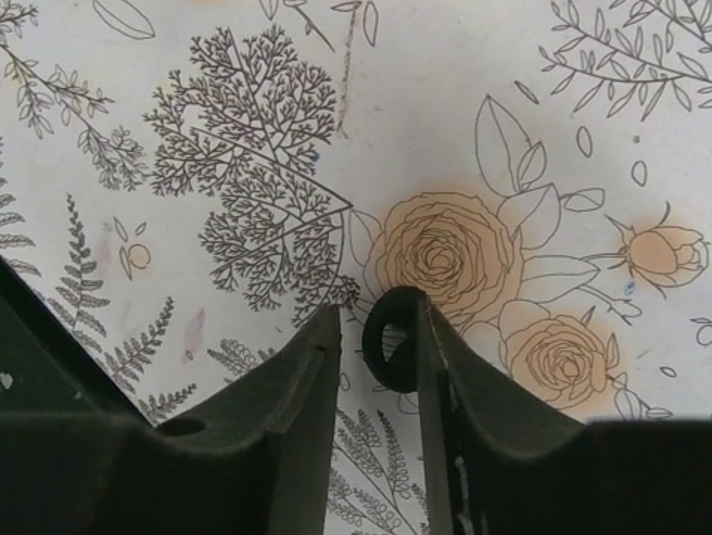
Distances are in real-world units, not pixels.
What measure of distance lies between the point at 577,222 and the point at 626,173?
17 millimetres

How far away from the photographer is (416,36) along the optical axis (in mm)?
144

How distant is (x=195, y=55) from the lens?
15.8 centimetres

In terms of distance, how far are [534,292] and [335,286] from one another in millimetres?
54

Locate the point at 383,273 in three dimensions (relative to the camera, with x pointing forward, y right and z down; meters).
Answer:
(0.162, 0.008, 0.002)

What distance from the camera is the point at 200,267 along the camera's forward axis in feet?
0.572

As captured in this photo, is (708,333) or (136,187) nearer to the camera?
(708,333)

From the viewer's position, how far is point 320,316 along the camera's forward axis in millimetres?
135

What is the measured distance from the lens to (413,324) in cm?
16.2

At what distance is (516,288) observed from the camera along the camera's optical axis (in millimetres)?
154

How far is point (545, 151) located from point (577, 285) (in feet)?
0.118

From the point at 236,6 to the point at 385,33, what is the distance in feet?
0.133

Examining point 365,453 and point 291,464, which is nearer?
point 291,464

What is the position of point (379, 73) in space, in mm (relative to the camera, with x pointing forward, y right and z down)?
(148, 6, -50)

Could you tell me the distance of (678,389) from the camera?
0.496 ft

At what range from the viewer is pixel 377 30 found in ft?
0.477

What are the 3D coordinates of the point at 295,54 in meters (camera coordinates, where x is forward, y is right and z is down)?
(0.152, -0.016, -0.056)

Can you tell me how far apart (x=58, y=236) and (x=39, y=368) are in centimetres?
5.0

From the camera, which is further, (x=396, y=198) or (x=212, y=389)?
(x=212, y=389)

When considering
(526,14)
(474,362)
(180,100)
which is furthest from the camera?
(180,100)

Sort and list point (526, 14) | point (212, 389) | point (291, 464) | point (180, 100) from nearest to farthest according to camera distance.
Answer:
point (291, 464) < point (526, 14) < point (180, 100) < point (212, 389)

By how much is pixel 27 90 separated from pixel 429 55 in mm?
118

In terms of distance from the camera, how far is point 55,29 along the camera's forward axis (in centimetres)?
16.6
